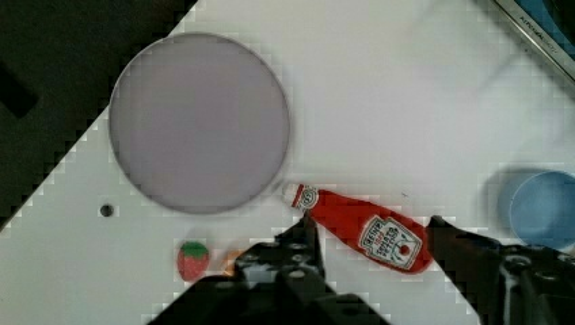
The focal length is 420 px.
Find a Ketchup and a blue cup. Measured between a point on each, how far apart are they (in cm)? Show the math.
Ketchup: at (377, 232), depth ≈ 55.6 cm
Blue cup: at (536, 203), depth ≈ 60.3 cm
Gap across the image ≈ 23.9 cm
Depth gap = 60.3 - 55.6 = 4.7 cm
Distance = sqrt(gap across the image^2 + depth gap^2) = sqrt(23.9^2 + 4.7^2) = 24.4 cm
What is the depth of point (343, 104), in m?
0.583
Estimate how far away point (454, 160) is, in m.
0.592
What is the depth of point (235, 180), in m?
0.558
